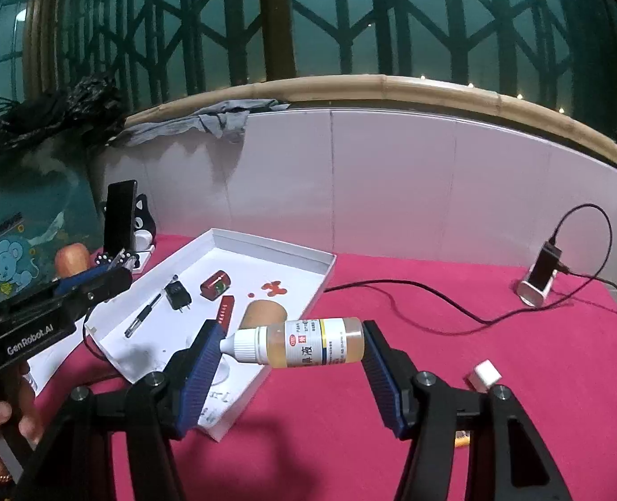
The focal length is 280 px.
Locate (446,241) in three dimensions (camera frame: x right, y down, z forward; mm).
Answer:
(242, -15, 440)

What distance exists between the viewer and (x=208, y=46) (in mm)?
530

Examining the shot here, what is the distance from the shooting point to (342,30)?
1.561ft

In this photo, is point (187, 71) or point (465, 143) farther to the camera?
point (187, 71)

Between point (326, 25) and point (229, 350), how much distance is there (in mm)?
679

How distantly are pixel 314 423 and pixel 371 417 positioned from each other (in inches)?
2.27

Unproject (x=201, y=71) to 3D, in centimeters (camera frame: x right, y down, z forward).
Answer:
(-26.8, -47.0, 56.5)

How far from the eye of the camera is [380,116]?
0.367 meters

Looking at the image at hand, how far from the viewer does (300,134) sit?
0.406 meters

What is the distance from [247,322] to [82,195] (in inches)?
21.02

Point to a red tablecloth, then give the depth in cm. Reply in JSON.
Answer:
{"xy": [445, 356], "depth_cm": 29.0}

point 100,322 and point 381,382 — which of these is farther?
point 100,322

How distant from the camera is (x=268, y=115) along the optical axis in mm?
398

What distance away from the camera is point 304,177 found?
44.0 centimetres

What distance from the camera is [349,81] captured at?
0.372m

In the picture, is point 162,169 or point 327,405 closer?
point 327,405

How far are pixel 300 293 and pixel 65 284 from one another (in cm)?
30.6

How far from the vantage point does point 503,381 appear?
0.240 m

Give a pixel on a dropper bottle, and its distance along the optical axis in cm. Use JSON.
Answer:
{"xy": [302, 342], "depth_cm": 10.5}
